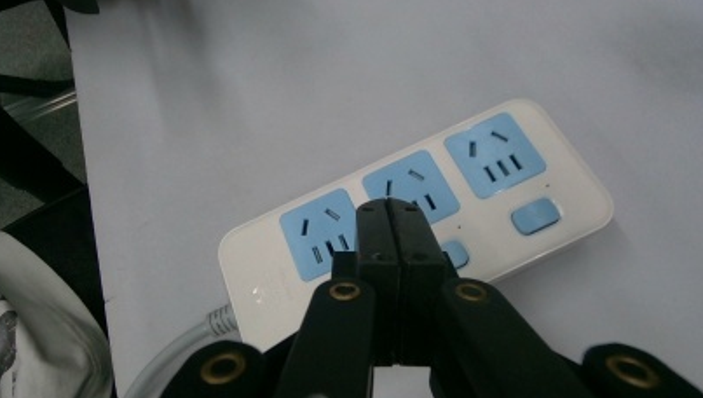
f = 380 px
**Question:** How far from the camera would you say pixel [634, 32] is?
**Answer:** Maybe 21.7cm.

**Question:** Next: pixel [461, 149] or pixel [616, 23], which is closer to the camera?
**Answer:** It looks like pixel [461, 149] is nearer.

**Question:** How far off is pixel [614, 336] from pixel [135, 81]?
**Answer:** Estimated: 31.9cm.

